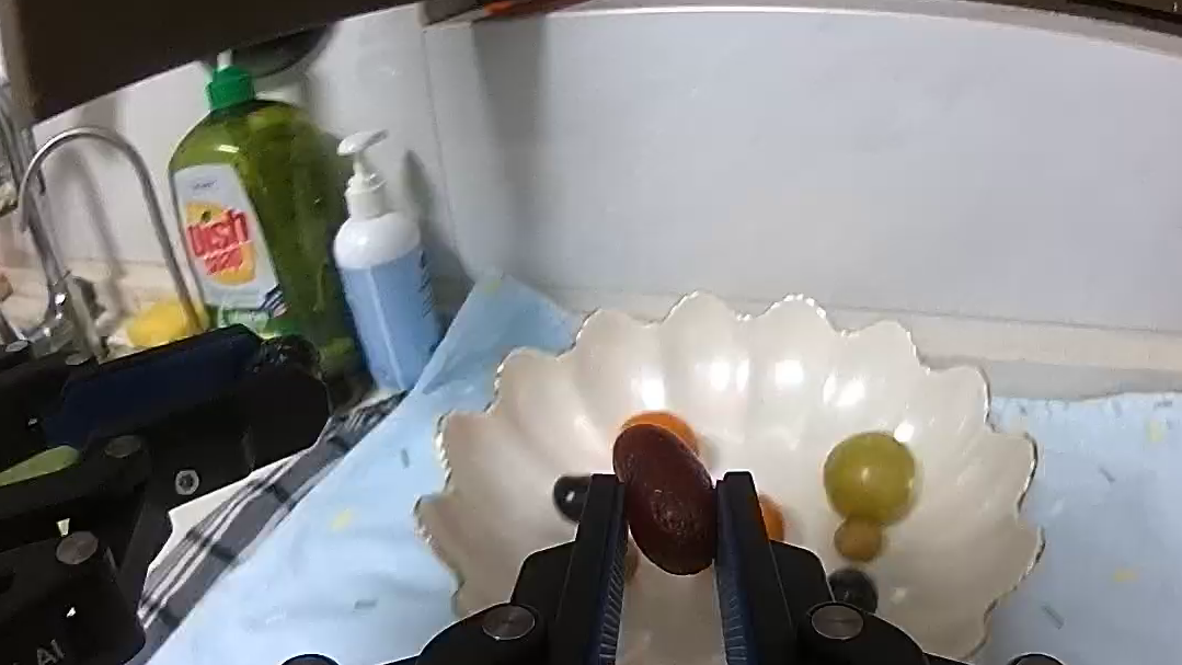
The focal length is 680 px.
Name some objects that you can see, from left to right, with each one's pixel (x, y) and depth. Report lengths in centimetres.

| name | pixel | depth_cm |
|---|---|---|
| green dish soap bottle | [257, 185] | 35.5 |
| black round fruit | [570, 494] | 33.6 |
| black round fruit | [848, 585] | 26.9 |
| green grape | [868, 476] | 31.1 |

